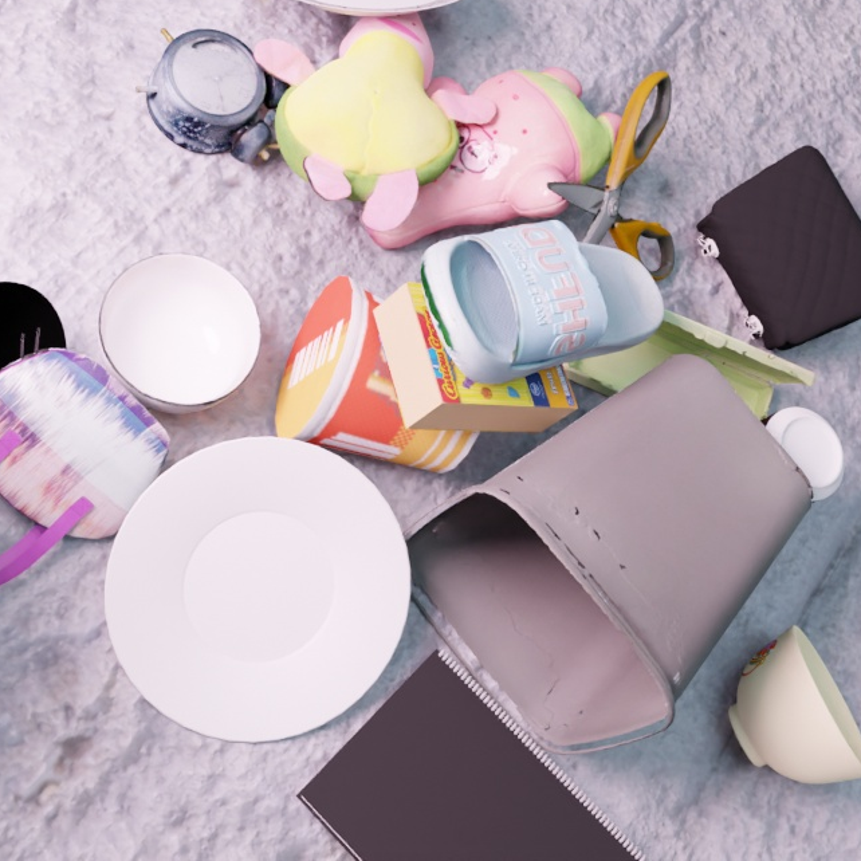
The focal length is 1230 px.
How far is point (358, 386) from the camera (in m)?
0.83
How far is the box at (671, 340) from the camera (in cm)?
100.5
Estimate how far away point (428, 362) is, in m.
0.82
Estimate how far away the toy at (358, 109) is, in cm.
94.9
